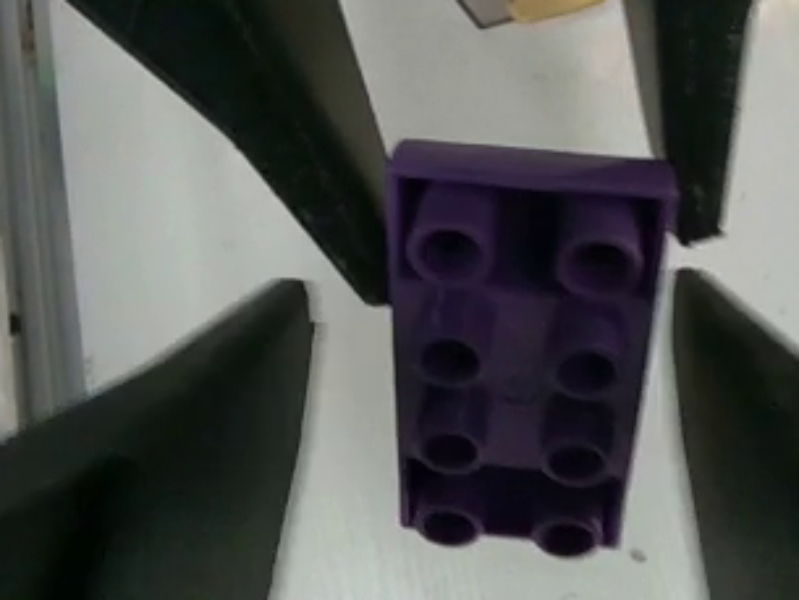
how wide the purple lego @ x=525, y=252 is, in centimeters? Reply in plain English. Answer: roughly 3.1 cm
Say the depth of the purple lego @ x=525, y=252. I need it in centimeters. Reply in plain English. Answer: I'd say 12.3 cm.
